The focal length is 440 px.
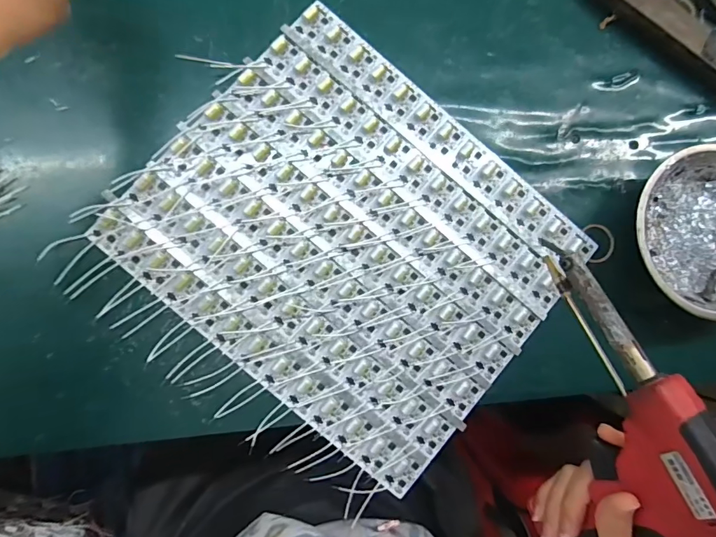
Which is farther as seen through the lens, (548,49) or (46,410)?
(548,49)

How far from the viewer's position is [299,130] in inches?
13.26

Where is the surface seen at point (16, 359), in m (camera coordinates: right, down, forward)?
(-0.230, 0.062, 0.322)

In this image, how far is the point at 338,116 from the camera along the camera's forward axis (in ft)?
1.115

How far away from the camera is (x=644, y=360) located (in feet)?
0.776

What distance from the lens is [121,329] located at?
12.75 inches

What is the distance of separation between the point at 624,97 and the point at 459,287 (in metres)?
0.217

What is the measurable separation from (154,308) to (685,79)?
46.9 centimetres

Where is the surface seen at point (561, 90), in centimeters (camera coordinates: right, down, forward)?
(16.5, -14.5, 34.7)

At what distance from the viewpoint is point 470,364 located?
327mm

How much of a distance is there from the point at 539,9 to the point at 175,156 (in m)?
0.316

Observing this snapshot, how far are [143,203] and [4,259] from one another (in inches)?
3.91

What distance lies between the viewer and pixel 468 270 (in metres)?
0.331

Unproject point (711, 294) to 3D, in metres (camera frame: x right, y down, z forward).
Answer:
(0.274, 0.021, 0.321)

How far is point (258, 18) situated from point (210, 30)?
37mm

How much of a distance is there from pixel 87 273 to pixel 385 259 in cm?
20.9

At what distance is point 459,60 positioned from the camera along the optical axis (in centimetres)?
35.2

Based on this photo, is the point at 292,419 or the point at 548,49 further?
the point at 548,49

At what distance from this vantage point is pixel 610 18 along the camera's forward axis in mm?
358

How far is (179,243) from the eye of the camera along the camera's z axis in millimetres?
330
